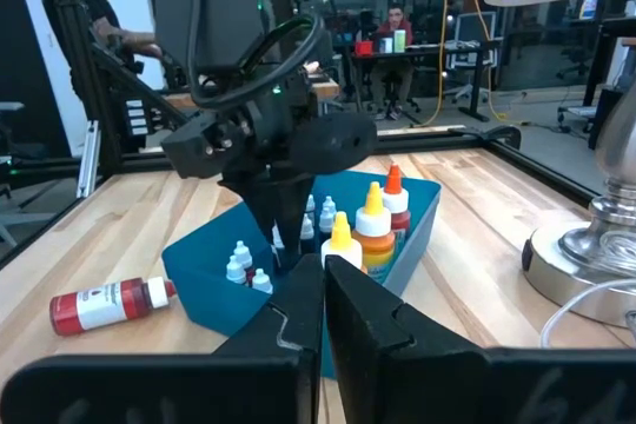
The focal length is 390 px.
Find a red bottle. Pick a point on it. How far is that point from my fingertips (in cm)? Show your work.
Where the fingertips would meet: pixel (330, 277), depth ≈ 10.9 cm
Red bottle: pixel (123, 300), depth ≈ 32.9 cm
Ahead = object depth - fingertip depth = 32.9 - 10.9 = 22.0 cm
Right of the fingertips ≈ -15.7 cm
Down from the fingertips ≈ 5.8 cm
Total distance = sqrt(ahead^2 + right^2 + down^2) = sqrt(22.0^2 + (-15.7)^2 + 5.8^2) = 27.6 cm
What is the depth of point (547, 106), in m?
3.732
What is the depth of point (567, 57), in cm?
379.4
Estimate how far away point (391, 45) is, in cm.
329.4
